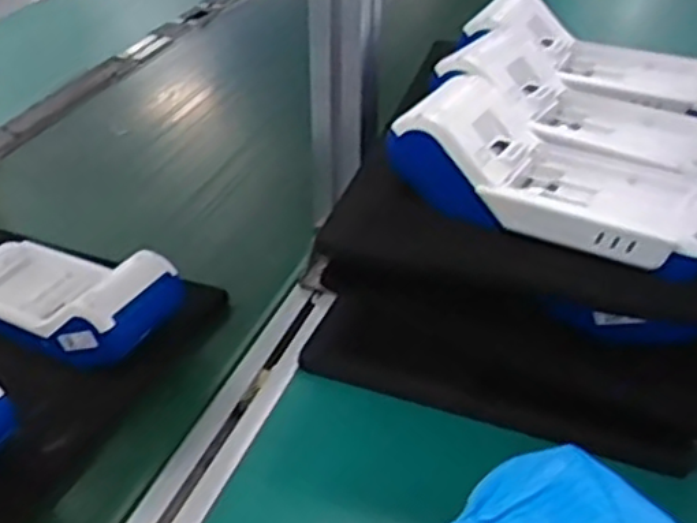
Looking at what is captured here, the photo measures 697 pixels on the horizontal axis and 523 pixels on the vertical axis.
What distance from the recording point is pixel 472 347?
49.7cm

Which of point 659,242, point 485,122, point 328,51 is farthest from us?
point 328,51

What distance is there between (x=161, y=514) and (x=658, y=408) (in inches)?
11.75

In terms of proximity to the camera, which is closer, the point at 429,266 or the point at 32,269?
the point at 429,266

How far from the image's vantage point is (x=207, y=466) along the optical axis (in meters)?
0.52

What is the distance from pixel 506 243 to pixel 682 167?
0.405ft

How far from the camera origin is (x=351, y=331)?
0.53 meters

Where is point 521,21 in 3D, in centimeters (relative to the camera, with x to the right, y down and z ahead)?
(13.2, -18.6, 65.6)

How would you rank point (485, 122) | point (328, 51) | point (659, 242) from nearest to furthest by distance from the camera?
1. point (659, 242)
2. point (485, 122)
3. point (328, 51)

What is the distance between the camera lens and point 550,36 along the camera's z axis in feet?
2.20

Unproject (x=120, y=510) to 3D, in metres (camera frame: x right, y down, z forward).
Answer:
(-0.141, 0.154, 0.487)

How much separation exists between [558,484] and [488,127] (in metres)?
0.25

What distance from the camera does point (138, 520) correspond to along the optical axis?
48.5cm

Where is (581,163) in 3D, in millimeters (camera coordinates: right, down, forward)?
(144, -61, 532)

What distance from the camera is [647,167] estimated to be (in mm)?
525

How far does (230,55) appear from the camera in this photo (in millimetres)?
1363

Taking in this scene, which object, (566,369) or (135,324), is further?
(135,324)

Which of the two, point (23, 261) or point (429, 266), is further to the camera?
point (23, 261)

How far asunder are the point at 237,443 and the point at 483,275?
19.7cm

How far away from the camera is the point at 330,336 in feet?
1.77

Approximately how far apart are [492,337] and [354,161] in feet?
0.67

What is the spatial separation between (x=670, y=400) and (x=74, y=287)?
40.7 cm

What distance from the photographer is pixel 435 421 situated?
1.769 feet
